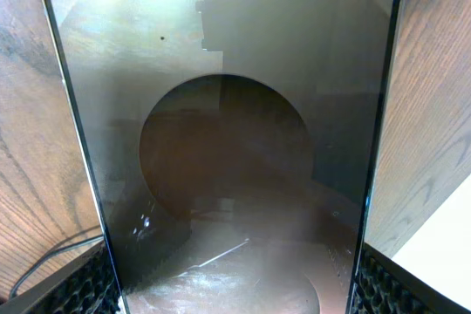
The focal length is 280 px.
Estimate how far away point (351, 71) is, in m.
0.068
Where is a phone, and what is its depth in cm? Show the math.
Pixel: (227, 90)
Endpoints: (84, 156), (376, 156)
Size in the image = 376 - 84 = 292 px
Physical size ≈ 8.0 cm
Depth = focal length × physical size / size in the image = 280 × 8.0 / 292 = 7.7 cm
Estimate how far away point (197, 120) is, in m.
0.074
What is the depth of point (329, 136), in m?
0.074
